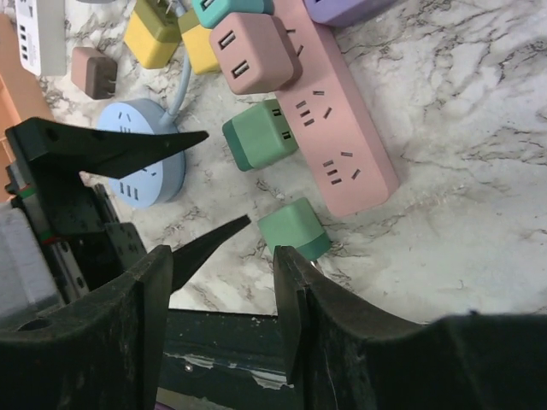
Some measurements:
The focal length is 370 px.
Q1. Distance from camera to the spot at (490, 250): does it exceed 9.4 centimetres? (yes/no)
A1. yes

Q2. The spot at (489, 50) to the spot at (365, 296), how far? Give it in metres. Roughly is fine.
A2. ~0.18 metres

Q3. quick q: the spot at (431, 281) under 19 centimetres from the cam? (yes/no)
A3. no

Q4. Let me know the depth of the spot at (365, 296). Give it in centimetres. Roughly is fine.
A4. Around 29 centimetres.

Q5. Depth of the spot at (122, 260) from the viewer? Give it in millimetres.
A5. The spot at (122, 260) sits about 218 millimetres away.

